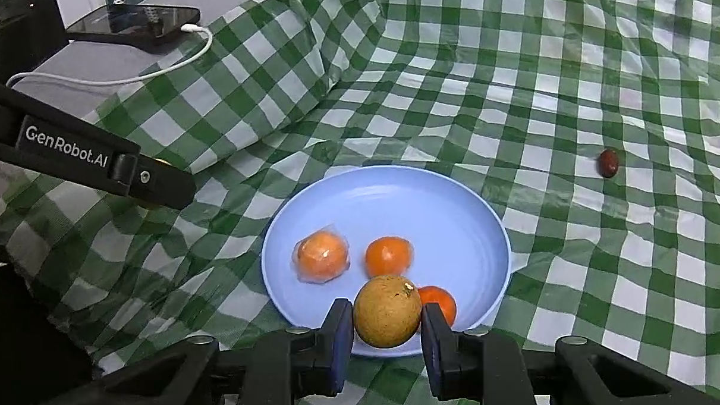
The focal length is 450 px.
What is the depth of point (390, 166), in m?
0.425
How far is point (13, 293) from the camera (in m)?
0.265
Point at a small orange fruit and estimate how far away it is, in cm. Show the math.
Position in the image: (390, 253)
Edges: (365, 257), (412, 254)
Apparent span = sqrt((412 - 365)^2 + (257 - 254)^2) = 47 px
Real span: about 3.7 cm
Distance from the camera = focal length * real span / apparent span = 450 * 3.7 / 47 = 35.4 cm
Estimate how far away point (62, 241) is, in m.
0.254
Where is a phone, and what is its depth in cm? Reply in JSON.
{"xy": [148, 27], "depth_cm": 37.5}
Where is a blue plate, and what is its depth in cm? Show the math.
Position in the image: (456, 234)
Edges: (263, 244), (510, 249)
Apparent span = sqrt((510 - 263)^2 + (249 - 244)^2) = 247 px
Real span: about 20.2 cm
Distance from the camera = focal length * real span / apparent span = 450 * 20.2 / 247 = 36.8 cm
